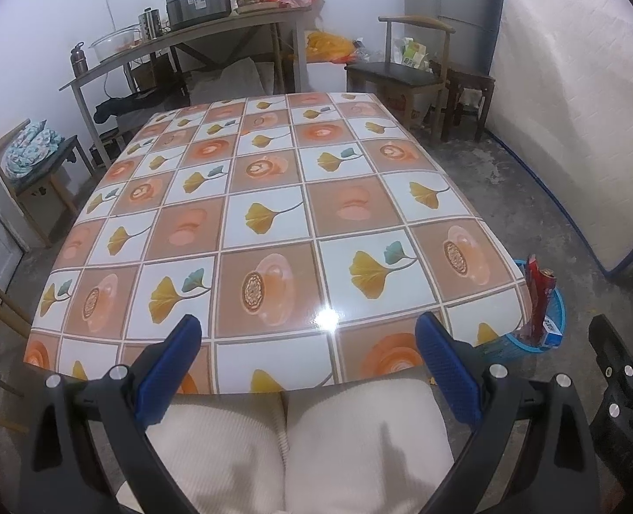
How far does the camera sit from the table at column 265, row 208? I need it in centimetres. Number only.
30.7
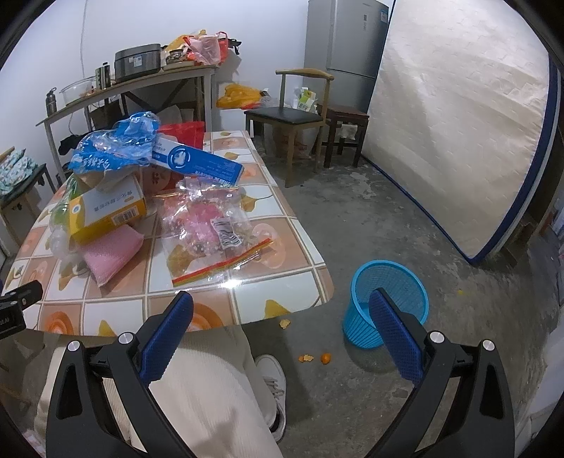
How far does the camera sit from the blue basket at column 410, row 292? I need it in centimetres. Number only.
55.9
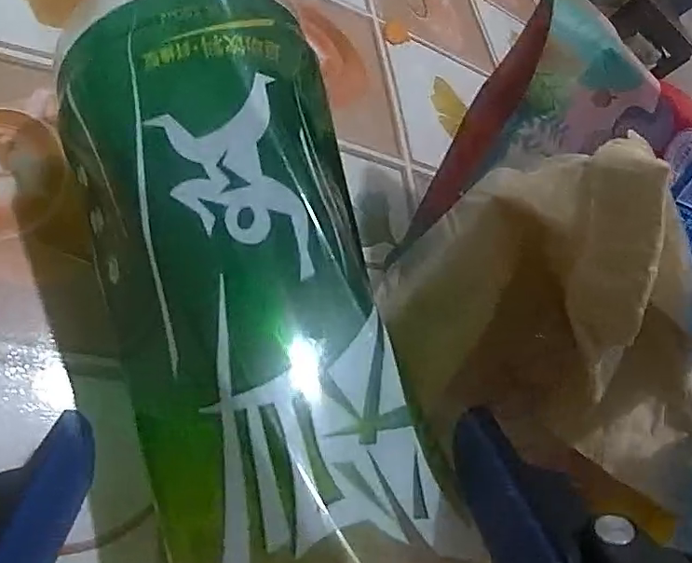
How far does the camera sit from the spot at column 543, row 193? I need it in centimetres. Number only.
10.1
